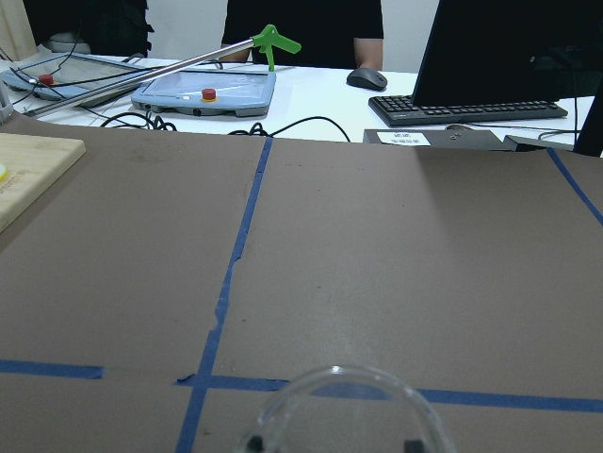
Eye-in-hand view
<question>What's the range from the camera to pixel x=375, y=423? In millimeters, please. Format: JSON</question>
<answer>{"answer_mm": 281}</answer>
<question>I want the one farther from the camera, pixel x=217, y=226 or pixel x=29, y=350. Format: JSON</question>
<answer>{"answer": "pixel x=217, y=226"}</answer>
<question>What distance separates pixel x=222, y=69 from the camera? In millimeters, please. Format: JSON</question>
<answer>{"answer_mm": 1116}</answer>
<question>Quick one: depth of pixel x=122, y=52? In millimeters, please. Format: JSON</question>
<answer>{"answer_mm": 1343}</answer>
<question>Give me the range from the camera to pixel x=95, y=193. In millimeters, please. Format: JSON</question>
<answer>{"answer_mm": 493}</answer>
<question>What's the distance to pixel x=441, y=41 from the camera position? In millimeters, please. Format: JSON</question>
<answer>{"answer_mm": 596}</answer>
<question>Taking depth into account, what's the distance between pixel x=217, y=226 and pixel x=29, y=350? In millimeters, please. Format: JSON</question>
<answer>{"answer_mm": 198}</answer>
<question>How far are pixel x=95, y=193 and pixel x=122, y=52 from each other? In millimeters, please. Format: JSON</question>
<answer>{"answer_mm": 1037}</answer>
